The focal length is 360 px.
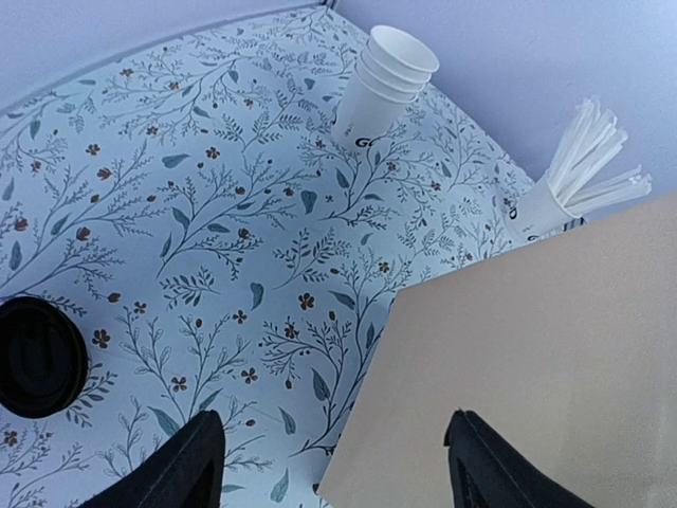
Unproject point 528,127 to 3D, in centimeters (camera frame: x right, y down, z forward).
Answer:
(40.6, -25.5, 65.7)

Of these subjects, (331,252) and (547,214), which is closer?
(331,252)

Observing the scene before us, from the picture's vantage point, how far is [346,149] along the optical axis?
0.47 meters

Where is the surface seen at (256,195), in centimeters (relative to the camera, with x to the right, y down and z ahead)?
(-8.6, -5.9, 38.6)

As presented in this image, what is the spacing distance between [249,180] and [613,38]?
67.5cm

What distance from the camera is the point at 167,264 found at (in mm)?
314

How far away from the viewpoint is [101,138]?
0.34 m

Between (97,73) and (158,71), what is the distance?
8.8cm

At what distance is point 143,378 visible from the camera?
10.24 inches

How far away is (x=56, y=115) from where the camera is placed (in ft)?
1.07

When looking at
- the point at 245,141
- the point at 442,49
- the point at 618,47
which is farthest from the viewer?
the point at 442,49

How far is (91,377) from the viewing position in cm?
24.1

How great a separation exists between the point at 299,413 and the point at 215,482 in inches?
9.05

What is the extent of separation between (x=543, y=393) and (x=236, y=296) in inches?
10.45

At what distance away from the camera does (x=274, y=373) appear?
0.31m

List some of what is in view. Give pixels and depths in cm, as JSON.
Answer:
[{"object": "loose black lid", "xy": [37, 355], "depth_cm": 20.2}]

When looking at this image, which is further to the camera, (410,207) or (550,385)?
(410,207)

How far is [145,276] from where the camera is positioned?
0.30 m
